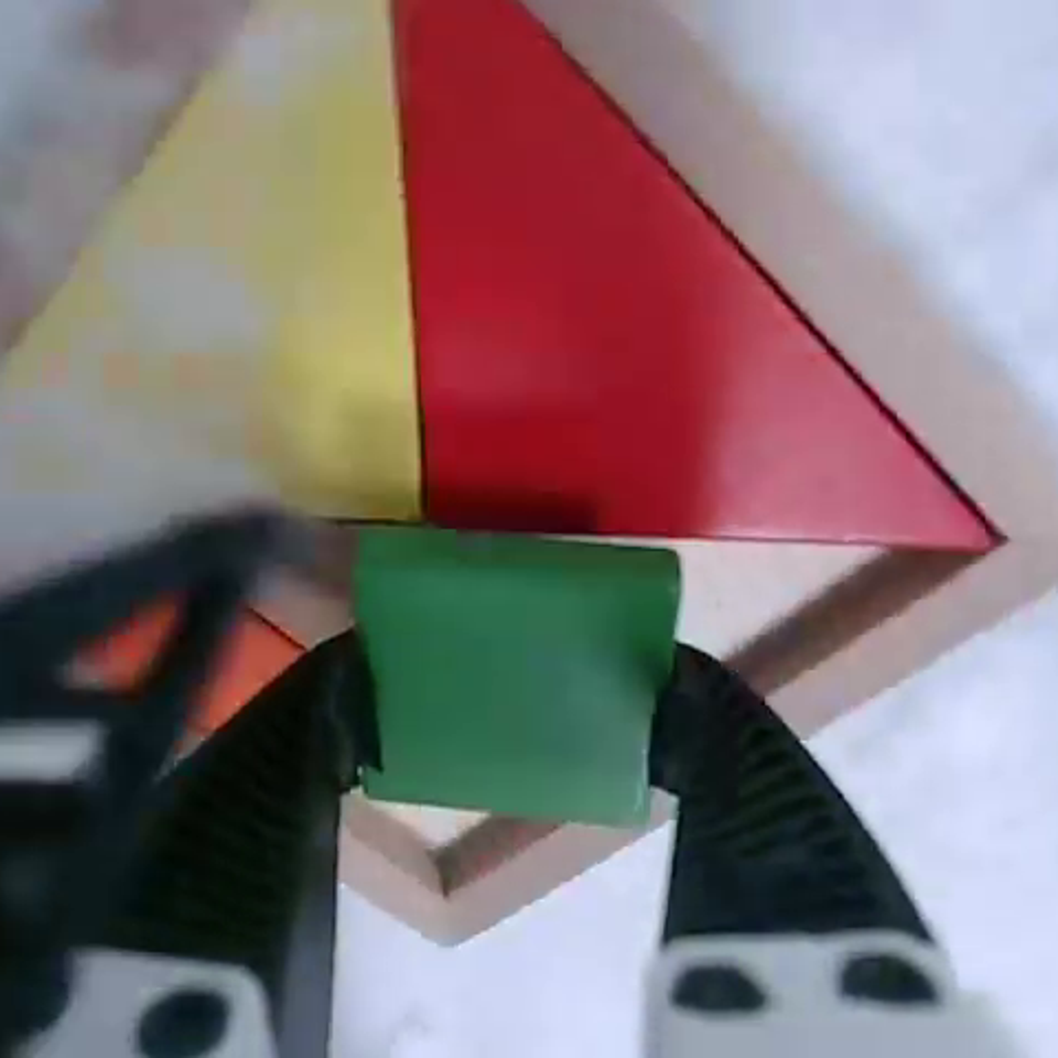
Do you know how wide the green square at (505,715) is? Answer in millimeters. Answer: About 34 millimeters across.
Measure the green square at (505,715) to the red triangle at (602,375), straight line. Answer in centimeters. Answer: I'd say 4.0 centimeters.
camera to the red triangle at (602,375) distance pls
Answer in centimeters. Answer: That's 10.6 centimeters.
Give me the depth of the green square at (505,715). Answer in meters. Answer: 0.114 meters.
